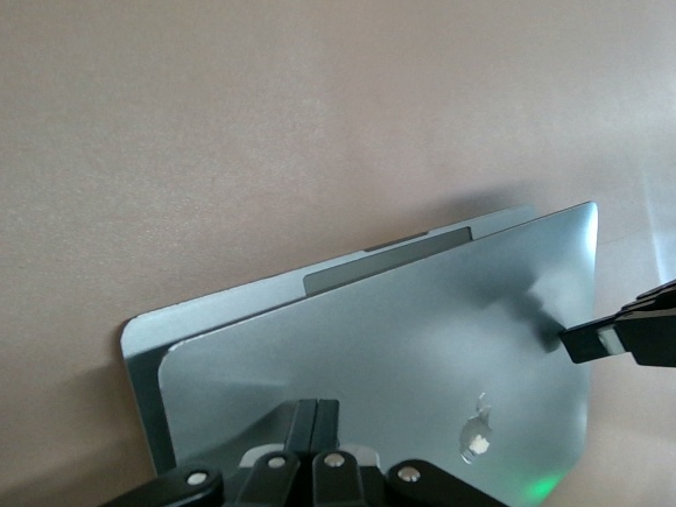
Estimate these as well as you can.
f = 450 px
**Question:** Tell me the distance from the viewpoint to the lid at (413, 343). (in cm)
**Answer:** about 22.7 centimetres

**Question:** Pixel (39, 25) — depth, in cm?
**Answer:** about 16.6 centimetres

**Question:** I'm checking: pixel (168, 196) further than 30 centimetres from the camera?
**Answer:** no

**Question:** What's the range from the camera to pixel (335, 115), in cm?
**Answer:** about 24.7 centimetres

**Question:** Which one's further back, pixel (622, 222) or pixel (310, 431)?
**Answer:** pixel (622, 222)

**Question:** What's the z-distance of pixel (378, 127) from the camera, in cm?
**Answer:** about 26.6 centimetres

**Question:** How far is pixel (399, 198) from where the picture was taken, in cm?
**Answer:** about 27.2 centimetres

